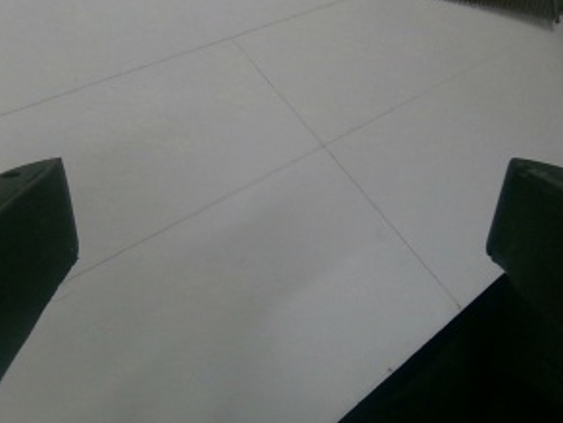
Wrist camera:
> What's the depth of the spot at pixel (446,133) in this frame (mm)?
259 millimetres
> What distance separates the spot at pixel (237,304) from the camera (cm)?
17.9 centimetres
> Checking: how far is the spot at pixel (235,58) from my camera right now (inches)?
9.8 inches
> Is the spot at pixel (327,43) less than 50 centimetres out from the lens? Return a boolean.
True
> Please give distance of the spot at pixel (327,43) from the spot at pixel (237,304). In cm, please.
18.3 centimetres
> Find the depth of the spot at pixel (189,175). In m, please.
0.203 metres
